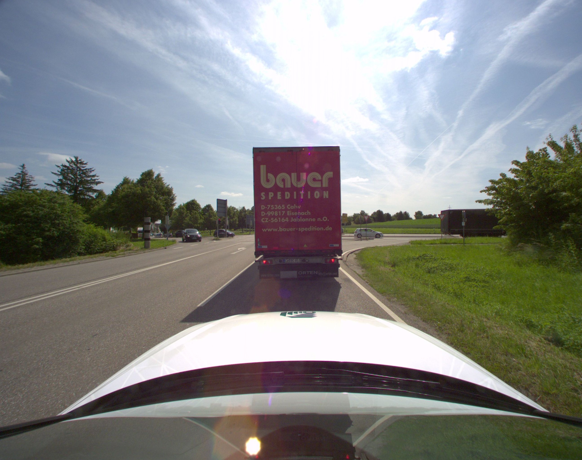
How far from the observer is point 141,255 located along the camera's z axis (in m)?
13.5

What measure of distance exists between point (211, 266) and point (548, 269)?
11.9 metres

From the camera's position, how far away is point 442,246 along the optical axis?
17.2m

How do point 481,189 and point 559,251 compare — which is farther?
point 481,189

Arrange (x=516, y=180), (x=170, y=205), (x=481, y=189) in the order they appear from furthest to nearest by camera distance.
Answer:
(x=170, y=205) → (x=481, y=189) → (x=516, y=180)

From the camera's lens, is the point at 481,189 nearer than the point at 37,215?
Yes

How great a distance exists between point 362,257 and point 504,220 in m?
6.91

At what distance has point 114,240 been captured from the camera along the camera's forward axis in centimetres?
1813

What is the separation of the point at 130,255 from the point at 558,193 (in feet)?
69.0

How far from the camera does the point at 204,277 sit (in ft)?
22.9

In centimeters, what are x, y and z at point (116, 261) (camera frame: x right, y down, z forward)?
(-906, 162, 1106)

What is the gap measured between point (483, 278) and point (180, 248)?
1931 centimetres

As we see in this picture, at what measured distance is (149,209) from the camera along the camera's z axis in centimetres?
2841

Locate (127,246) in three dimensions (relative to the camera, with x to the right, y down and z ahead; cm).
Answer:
(-1437, 152, 1865)

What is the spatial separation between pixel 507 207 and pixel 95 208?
2050 inches

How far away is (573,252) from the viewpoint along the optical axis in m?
7.57

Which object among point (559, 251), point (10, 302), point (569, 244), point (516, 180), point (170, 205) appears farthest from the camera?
point (170, 205)

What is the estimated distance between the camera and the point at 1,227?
1189cm

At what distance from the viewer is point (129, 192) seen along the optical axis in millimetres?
27707

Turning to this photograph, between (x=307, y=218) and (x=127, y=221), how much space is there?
30878 mm

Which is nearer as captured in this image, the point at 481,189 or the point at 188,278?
the point at 188,278

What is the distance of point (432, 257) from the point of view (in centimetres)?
1045

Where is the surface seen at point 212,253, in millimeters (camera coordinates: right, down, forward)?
(-5402, 1574, 14276)
